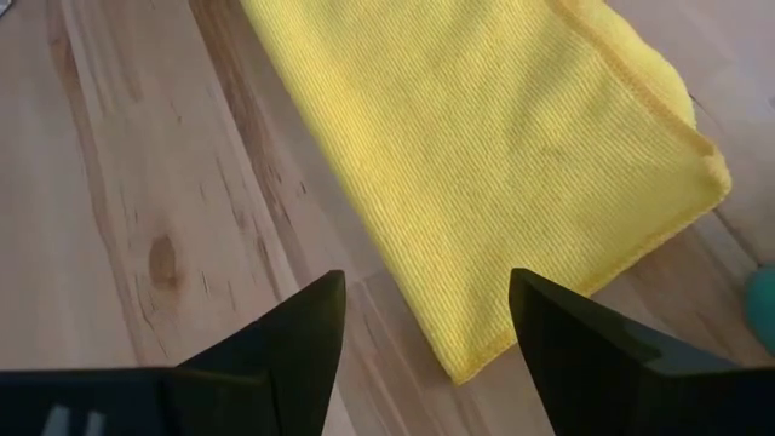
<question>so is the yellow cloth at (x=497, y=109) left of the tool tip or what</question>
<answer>No.</answer>
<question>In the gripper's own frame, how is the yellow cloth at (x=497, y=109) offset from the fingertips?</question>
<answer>Right: 3.8 centimetres, up: 4.0 centimetres, forward: 9.5 centimetres.</answer>
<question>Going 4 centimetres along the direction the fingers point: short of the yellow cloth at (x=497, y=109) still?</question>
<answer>Yes.</answer>
